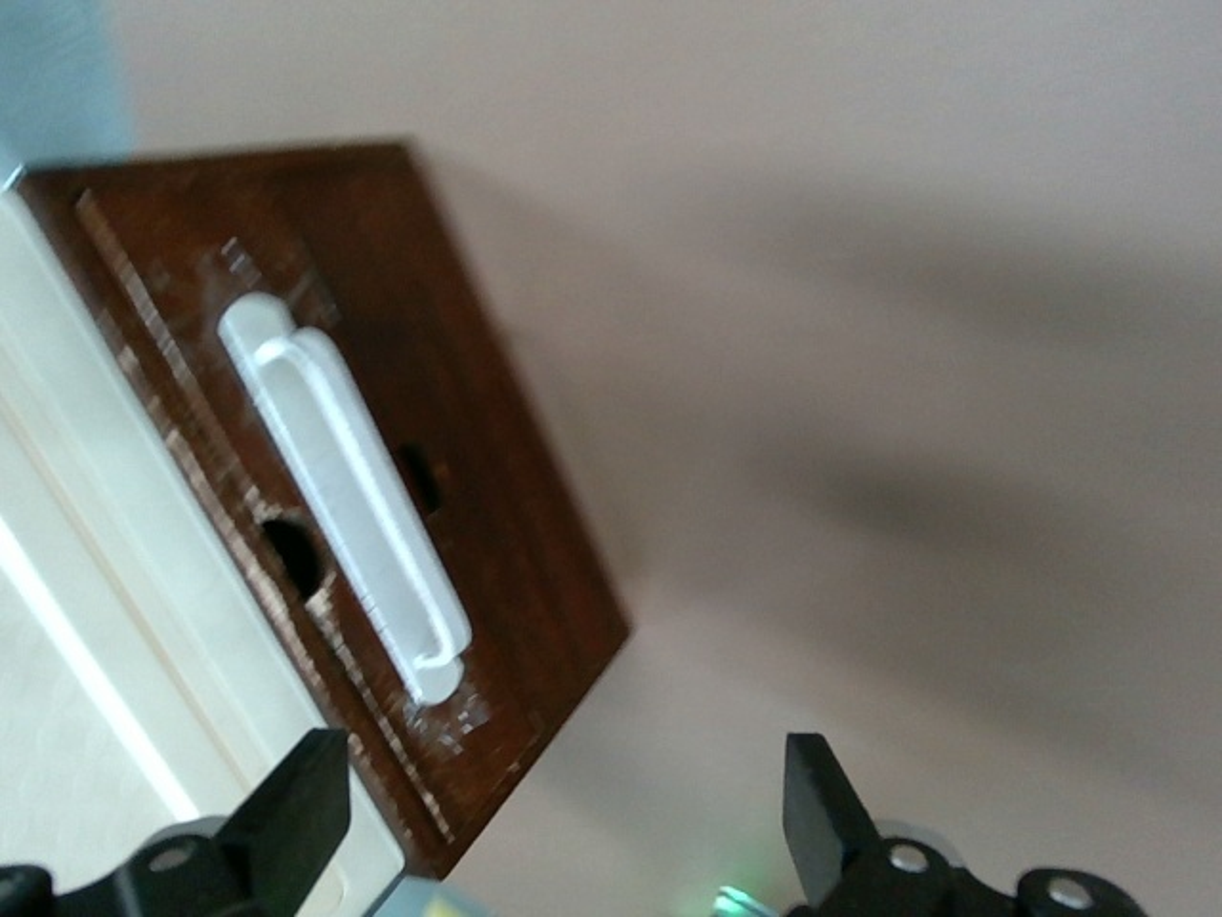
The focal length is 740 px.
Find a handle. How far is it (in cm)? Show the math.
Position in the image: (294, 373)
Endpoints: (254, 292), (453, 690)
Apparent span = sqrt((453 - 254)^2 + (690 - 292)^2) = 445 px
True span: about 21.4 cm
Distance = focal length * true span / apparent span = 740 * 21.4 / 445 = 35.6 cm
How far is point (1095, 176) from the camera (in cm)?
29.1
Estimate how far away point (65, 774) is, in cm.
26.0
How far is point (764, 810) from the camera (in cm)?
55.1
